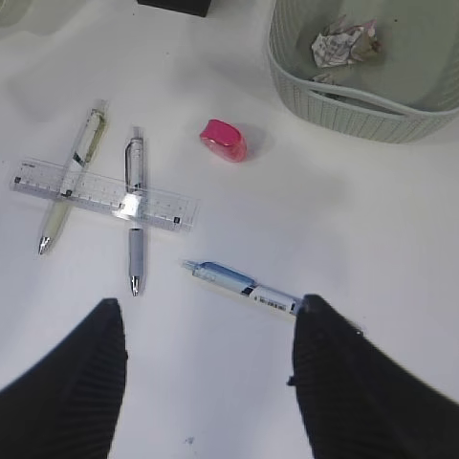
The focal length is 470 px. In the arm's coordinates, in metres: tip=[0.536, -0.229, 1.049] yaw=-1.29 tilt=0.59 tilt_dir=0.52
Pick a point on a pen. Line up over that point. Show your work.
Pen: pixel (249, 290)
Spot straight below the gripper: (250, 290)
Error right in the picture ≈ -0.001 m
Error up in the picture ≈ 0.000 m
Picture right, in the arm's axes = (cos(yaw), sin(yaw)) = (cos(-1.29), sin(-1.29)) = (0.277, -0.961)
Picture up, in the arm's axes = (-sin(yaw), cos(yaw)) = (0.961, 0.277)
Move = error right * picture right + error up * picture up = -0.001 * (0.277, -0.961) + 0.000 * (0.961, 0.277) = (0.000, 0.001) m
Goal = tip + move = (0.536, -0.229) + (0.000, 0.001) = (0.536, -0.228) m
Length of the move = sqrt(0.000^2 + 0.001^2) = 0.001 m
Lined up to begin with (within 0.02 m)? 0.001 < 0.02, so yes
